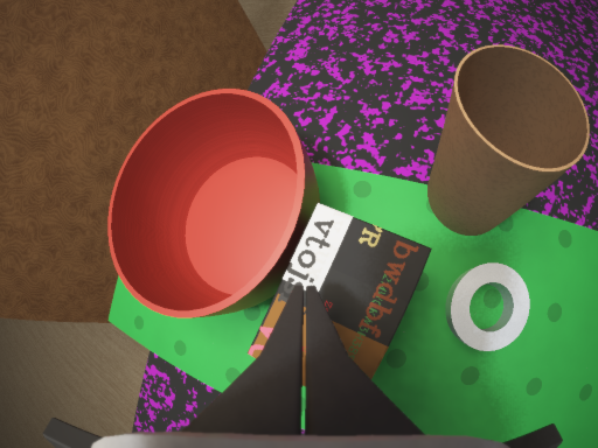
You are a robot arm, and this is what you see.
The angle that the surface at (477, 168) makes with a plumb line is 0 deg.
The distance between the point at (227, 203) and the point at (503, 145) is 21.8 centimeters.
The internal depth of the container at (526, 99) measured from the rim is 11.3 centimeters.
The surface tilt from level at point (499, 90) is 90 deg.
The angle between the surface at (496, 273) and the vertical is 90 deg.
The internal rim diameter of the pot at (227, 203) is 13.9 centimeters.
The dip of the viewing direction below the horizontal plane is 68 deg.
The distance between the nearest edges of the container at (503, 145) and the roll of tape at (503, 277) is 2.2 centimeters.
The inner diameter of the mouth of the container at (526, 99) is 6.2 centimeters.
